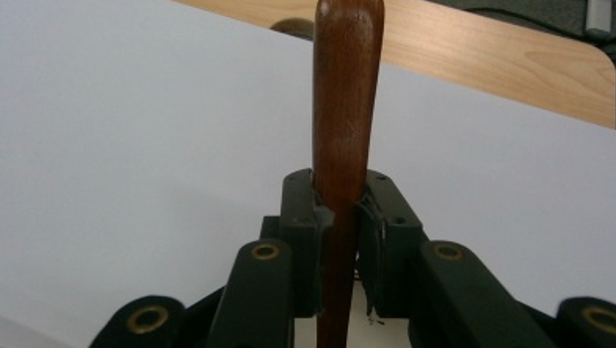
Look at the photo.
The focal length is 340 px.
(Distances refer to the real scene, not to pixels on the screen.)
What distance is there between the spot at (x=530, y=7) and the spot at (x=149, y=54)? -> 114.8 cm
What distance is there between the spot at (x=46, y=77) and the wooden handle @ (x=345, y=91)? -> 24.7 cm
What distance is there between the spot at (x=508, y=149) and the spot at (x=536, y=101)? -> 6.8 cm
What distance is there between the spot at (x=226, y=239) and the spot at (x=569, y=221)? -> 19.5 cm
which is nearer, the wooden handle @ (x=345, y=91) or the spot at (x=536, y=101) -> the wooden handle @ (x=345, y=91)
